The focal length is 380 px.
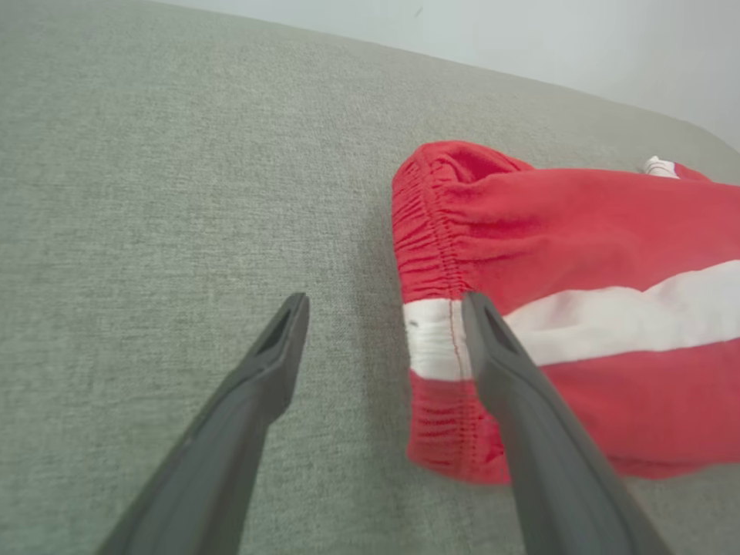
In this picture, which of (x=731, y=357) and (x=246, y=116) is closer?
(x=731, y=357)

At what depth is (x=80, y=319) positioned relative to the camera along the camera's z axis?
124mm

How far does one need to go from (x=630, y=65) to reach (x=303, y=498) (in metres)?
0.82

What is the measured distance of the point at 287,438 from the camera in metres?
0.12

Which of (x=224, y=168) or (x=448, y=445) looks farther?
(x=224, y=168)

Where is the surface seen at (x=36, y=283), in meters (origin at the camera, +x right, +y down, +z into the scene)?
(-0.114, 0.002, 0.127)

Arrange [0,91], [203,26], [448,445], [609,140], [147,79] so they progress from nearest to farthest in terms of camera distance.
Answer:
[448,445] < [0,91] < [147,79] < [203,26] < [609,140]

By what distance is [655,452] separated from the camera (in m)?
0.11

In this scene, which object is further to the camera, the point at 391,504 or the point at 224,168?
the point at 224,168

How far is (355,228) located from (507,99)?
0.26 m

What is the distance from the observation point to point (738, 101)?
28.23 inches

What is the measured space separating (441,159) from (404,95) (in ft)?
0.54

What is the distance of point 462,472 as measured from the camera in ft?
0.35

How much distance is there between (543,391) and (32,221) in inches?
7.08

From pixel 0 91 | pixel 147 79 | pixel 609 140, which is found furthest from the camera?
pixel 609 140

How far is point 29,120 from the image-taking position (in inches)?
6.74

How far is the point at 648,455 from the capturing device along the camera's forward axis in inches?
4.43

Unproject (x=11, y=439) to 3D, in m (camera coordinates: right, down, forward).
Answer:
(-0.101, 0.046, 0.102)

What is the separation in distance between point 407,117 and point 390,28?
0.36 meters

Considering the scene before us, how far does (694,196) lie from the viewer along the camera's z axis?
0.20 metres

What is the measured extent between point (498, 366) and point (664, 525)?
0.451ft

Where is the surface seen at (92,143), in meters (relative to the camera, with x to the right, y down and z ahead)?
(-0.125, -0.060, 0.171)

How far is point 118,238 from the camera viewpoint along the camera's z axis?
14.5 centimetres
